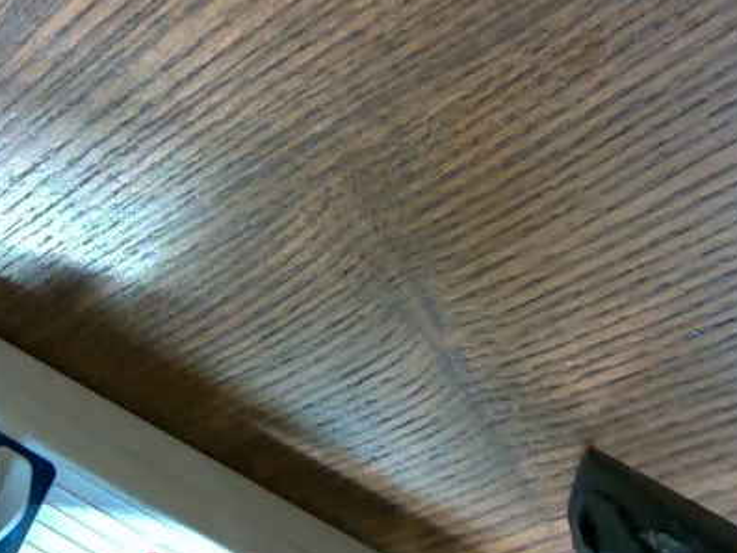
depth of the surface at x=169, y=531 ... 10 cm
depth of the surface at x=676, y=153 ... 9 cm
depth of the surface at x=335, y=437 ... 11 cm
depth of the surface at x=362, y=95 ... 9 cm
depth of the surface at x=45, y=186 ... 10 cm
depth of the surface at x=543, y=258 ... 9 cm
